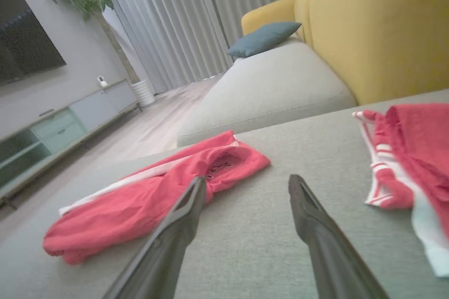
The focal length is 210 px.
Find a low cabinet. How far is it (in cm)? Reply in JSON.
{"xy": [60, 124], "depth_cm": 193.3}
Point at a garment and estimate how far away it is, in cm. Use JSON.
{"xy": [144, 199], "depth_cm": 23.3}
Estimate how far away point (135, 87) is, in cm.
304.2
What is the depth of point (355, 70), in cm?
52.0
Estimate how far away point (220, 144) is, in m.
0.326
